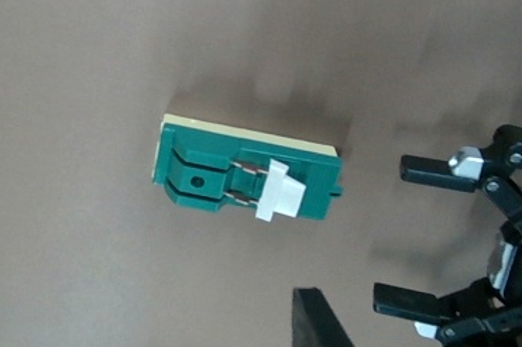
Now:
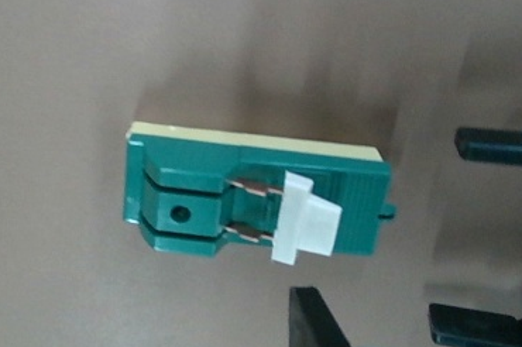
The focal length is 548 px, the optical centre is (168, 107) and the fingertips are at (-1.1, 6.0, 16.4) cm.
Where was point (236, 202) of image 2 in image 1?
[234, 176]
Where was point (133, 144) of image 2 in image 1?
[166, 130]
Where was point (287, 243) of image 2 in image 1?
[267, 207]
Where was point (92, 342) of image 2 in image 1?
[114, 270]
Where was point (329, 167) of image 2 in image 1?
[300, 158]
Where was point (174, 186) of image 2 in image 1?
[194, 163]
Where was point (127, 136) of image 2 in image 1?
[162, 124]
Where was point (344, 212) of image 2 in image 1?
[307, 189]
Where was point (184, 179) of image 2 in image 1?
[202, 158]
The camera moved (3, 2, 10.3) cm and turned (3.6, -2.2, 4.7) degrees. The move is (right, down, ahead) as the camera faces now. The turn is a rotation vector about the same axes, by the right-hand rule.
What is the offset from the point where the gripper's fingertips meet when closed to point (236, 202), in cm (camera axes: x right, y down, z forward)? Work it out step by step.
In image 1: (234, 176)
Lens distortion: small
With the camera's turn undone = (234, 176) rotated by (-3.6, 2.2, -4.7) degrees = (263, 205)
Parallax in x = 263 - 236 = 27 px
Pixels from centre = 263 - 168 = 95 px
Depth = (focal length · move right - pixels from centre · move ahead) / parallax = (548 · 3 - 95 · 10.3) / 27 = (1644 - 978.5) / 27 = 665.5 / 27 = 24.6 cm
Right of the camera = (x - centre x) · depth / focal length = (236 - 168) · 24.6 / 548 = 3.1 cm
Down from the camera = (y - centre y) · depth / focal length = (202 - 107) · 24.6 / 548 = 4.3 cm
Offset = (right, down, depth) - fingertips = (3.1, 4.3, 24.6) - (-1.1, 6.0, 16.4) = (4.2, -1.7, 8.2) cm
Would the fingertips close on that exact spot? no
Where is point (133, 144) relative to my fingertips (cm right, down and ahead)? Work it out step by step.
In image 1: (166, 130)
Lens distortion: small
With the camera's turn undone = (166, 130) rotated by (-3.6, 2.2, -4.7) degrees = (190, 164)
Parallax in x = 190 - 133 = 57 px
Pixels from centre = 190 - 168 = 22 px
Depth = (focal length · move right - pixels from centre · move ahead) / parallax = (548 · 3 - 22 · 10.3) / 57 = (1644 - 226.6) / 57 = 1417.4 / 57 = 24.9 cm
Right of the camera = (x - centre x) · depth / focal length = (133 - 168) · 24.9 / 548 = -1.6 cm
Down from the camera = (y - centre y) · depth / focal length = (144 - 107) · 24.9 / 548 = 1.7 cm
Offset = (right, down, depth) - fingertips = (-1.6, 1.7, 24.9) - (-1.1, 6.0, 16.4) = (-0.5, -4.3, 8.5) cm
Would the fingertips close on that exact spot? no
